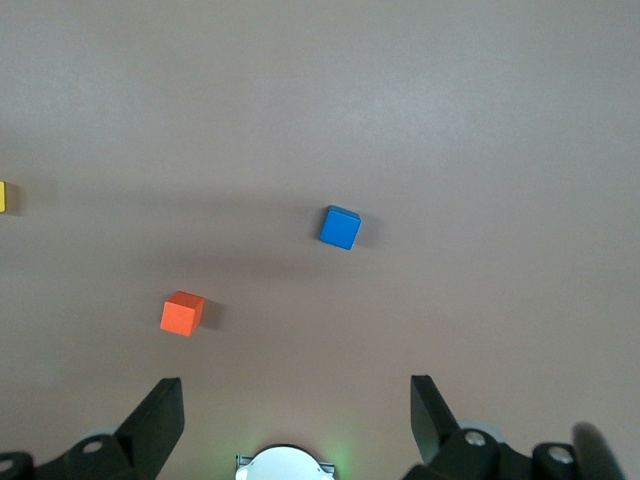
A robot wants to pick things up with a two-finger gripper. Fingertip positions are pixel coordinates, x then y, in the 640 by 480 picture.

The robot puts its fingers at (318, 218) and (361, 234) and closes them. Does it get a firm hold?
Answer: Yes

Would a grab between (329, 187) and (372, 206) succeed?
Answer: No

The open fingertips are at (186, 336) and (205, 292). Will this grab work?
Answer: Yes

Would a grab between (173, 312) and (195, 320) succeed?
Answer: No

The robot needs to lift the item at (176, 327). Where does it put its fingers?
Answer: [[160, 308], [207, 324]]

